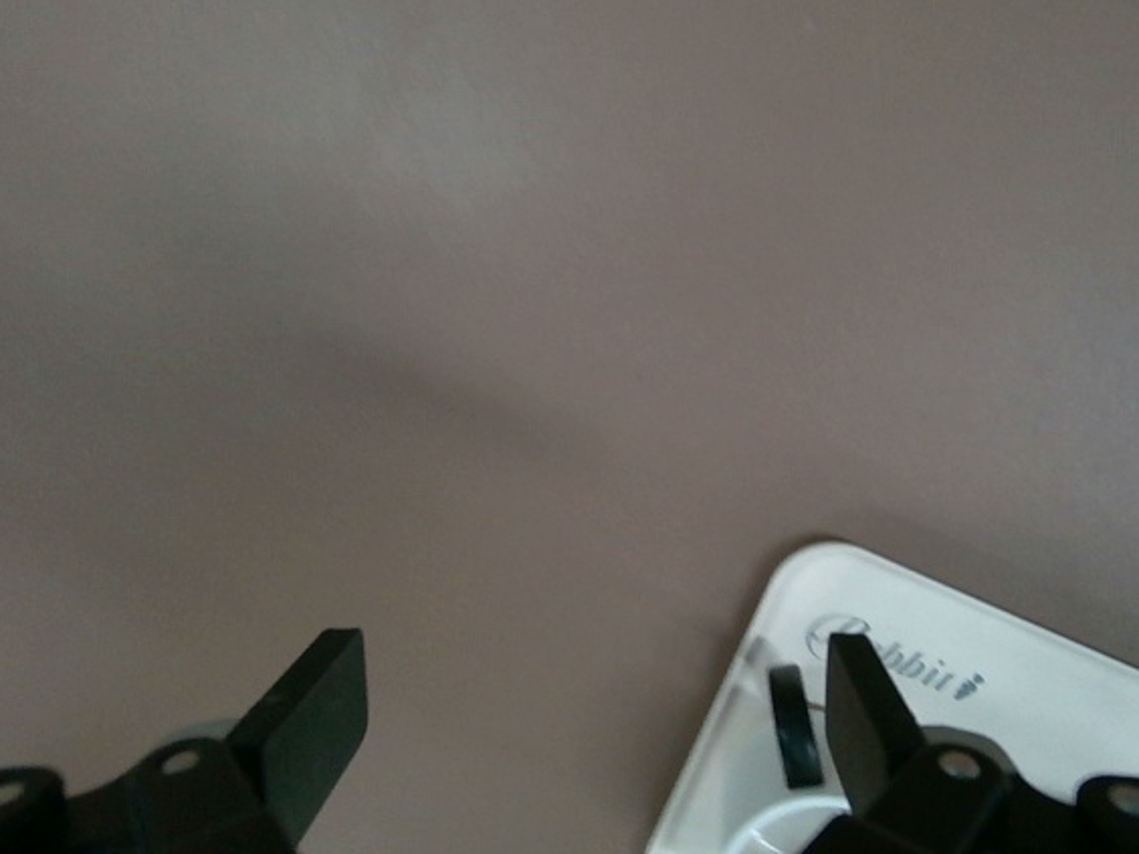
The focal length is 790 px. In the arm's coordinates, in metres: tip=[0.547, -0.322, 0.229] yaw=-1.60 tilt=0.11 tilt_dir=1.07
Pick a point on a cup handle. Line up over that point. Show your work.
Cup handle: at (798, 723)
Spot straight below the gripper: (671, 482)
Error right in the picture: about 0.057 m
Error up in the picture: about -0.090 m
Picture right, in the arm's axes = (cos(yaw), sin(yaw)) = (cos(-1.60), sin(-1.60)) = (-0.029, -1.000)
Picture up, in the arm's axes = (-sin(yaw), cos(yaw)) = (1.000, -0.029)
Move = error right * picture right + error up * picture up = 0.057 * (-0.029, -1.000) + (-0.090) * (1.000, -0.029) = (-0.092, -0.054) m
New position = tip + move = (0.547, -0.322) + (-0.092, -0.054) = (0.455, -0.376) m
Length of the move = sqrt((-0.092)^2 + (-0.054)^2) = 0.107 m
Lined up before moving (within 0.02 m)? 0.107 >= 0.02, so no
